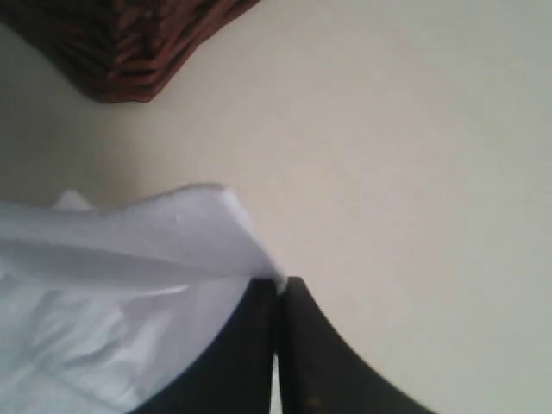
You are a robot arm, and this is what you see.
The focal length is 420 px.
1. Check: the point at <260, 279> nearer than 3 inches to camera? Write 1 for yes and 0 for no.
0
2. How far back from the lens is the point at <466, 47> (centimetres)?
27.9 centimetres
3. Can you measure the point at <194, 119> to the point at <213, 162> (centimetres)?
2.6 centimetres
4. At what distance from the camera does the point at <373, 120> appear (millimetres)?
243 millimetres
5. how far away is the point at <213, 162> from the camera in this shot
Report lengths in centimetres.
21.5 centimetres
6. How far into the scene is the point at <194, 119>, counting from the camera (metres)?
0.221 metres
